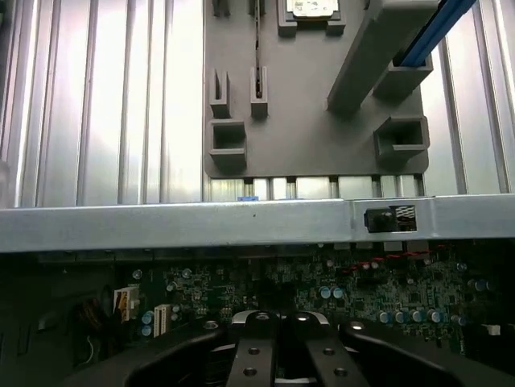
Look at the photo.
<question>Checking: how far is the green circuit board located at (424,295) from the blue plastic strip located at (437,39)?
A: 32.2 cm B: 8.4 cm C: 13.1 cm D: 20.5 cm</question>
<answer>D</answer>
